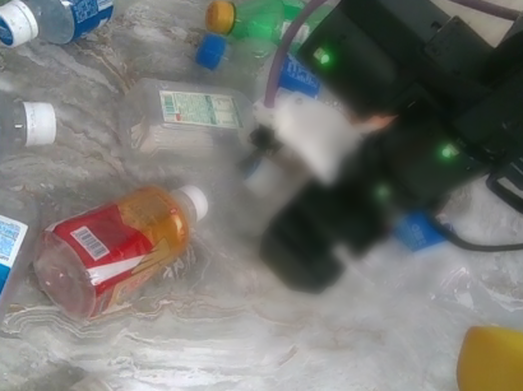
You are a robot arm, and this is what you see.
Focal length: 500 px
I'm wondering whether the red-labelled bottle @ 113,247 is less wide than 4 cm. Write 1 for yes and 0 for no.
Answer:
0
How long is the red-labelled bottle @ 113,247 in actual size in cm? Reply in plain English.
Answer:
Lengthwise, the red-labelled bottle @ 113,247 comes in at around 13.1 cm.
